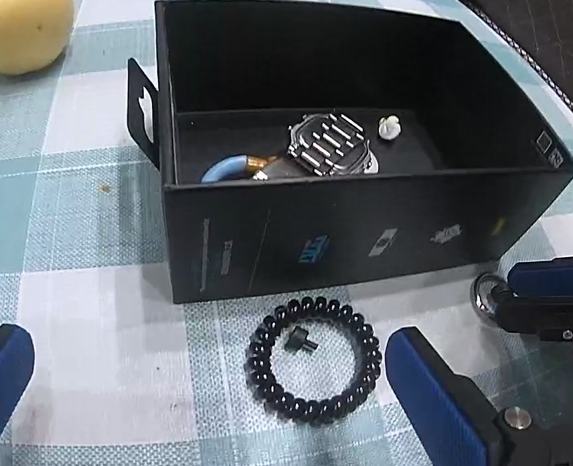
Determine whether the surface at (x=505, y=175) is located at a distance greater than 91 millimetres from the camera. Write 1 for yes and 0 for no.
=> 1
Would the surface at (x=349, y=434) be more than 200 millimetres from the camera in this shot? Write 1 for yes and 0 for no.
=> 0
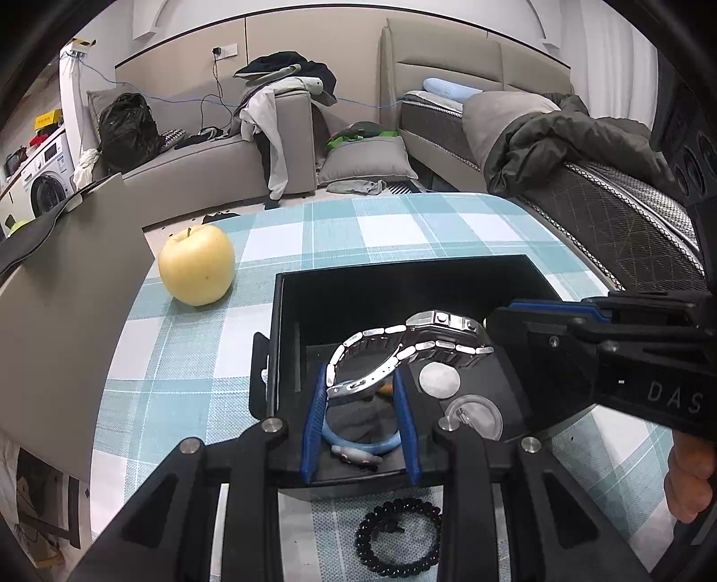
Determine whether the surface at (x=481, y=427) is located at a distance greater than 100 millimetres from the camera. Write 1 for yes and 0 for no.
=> 1
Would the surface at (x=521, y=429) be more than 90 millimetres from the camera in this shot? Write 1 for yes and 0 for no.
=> 1
